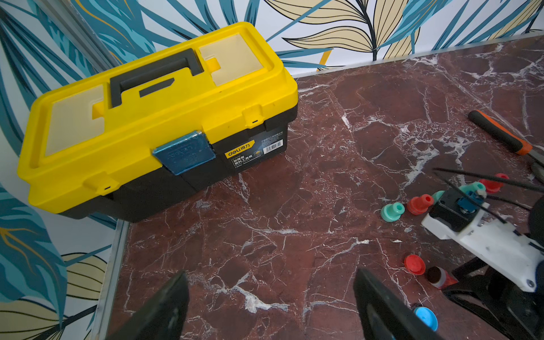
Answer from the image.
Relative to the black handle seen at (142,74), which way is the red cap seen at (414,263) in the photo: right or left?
Right

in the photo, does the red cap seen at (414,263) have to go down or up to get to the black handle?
Up

